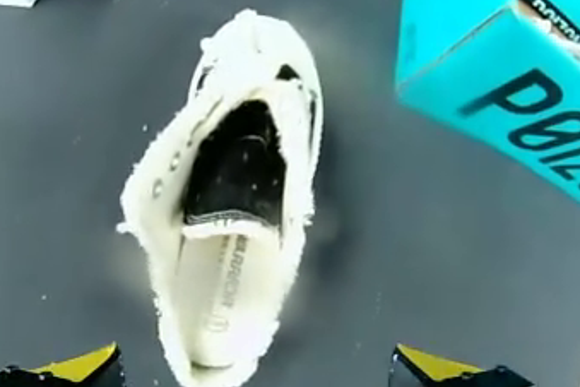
How wide must the gripper open to fit around the shoe seen at (218, 204)?
A. 42 mm
B. 176 mm
C. 86 mm

C. 86 mm

distance camera the shoe seen at (218, 204)
A. 426 mm
B. 188 mm
C. 283 mm

B. 188 mm

